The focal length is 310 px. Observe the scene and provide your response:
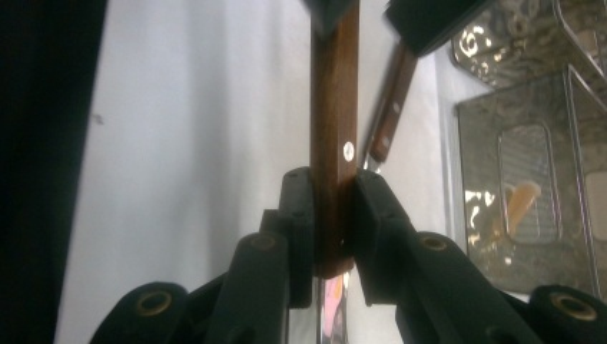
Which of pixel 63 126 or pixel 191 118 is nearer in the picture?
pixel 63 126

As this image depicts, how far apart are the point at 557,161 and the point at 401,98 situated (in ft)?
0.358

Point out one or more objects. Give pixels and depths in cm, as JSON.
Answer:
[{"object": "wood-handled utensil", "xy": [334, 86], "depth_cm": 7.5}]

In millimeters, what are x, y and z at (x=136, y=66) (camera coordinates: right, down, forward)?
(-61, -38, 113)

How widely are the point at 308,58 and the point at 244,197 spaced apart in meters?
0.083

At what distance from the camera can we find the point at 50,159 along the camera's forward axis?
0.095m

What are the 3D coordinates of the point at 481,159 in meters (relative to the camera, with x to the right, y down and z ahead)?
(0.137, -0.009, 0.238)

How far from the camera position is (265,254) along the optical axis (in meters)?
0.062

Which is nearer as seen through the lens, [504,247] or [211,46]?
[211,46]

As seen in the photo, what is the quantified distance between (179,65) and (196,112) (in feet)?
0.064

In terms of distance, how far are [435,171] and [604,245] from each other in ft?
0.974

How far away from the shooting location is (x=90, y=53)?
0.342 feet

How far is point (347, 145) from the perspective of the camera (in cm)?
7.8

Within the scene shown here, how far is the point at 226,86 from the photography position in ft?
0.440

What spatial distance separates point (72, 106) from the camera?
99 mm

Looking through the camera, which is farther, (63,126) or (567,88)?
(567,88)

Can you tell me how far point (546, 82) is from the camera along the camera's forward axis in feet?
0.688

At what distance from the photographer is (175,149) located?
0.386ft
